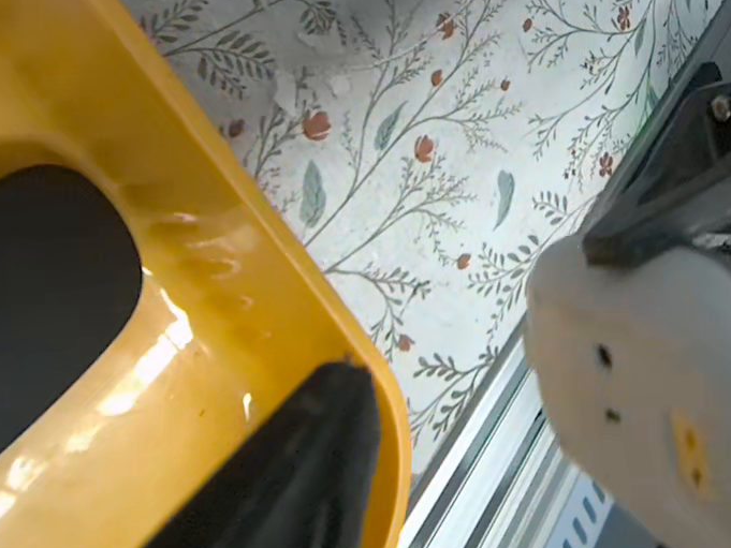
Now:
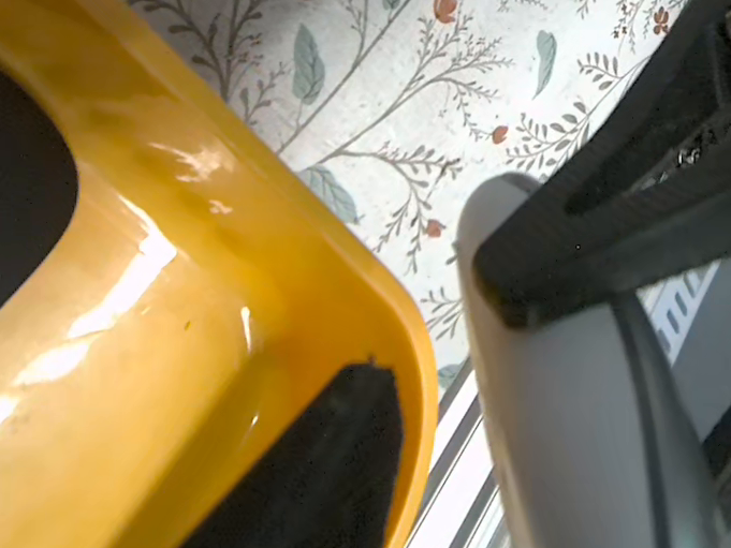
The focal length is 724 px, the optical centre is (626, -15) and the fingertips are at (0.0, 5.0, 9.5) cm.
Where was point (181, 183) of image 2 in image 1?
[218, 283]
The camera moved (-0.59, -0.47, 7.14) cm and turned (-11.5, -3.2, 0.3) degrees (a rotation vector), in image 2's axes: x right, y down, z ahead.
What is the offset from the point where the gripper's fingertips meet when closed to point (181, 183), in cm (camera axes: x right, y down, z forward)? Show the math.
Same point in image 1: (218, 283)
Lens distortion: small
Without the rotation = (218, 283) rotated by (11.5, 3.2, -0.3) degrees = (292, 120)
Parallax in x = 292 - 181 = 111 px
Pixels from centre = 292 - 626 = -334 px
Depth = (focal length * move right - pixels from centre * move ahead) / parallax = (724 * (-0.59) - (-334) * 7.14) / 111 = (-427.16 - (-2384.76)) / 111 = 1957.6 / 111 = 17.6 cm
Right of the camera ~ -10.8 cm
Down from the camera ~ 4.5 cm
Offset = (right, down, depth) - fingertips = (-10.8, 4.5, 17.6) - (0.0, 5.0, 9.5) = (-10.8, -0.5, 8.1) cm
Would the fingertips close on that exact spot? no
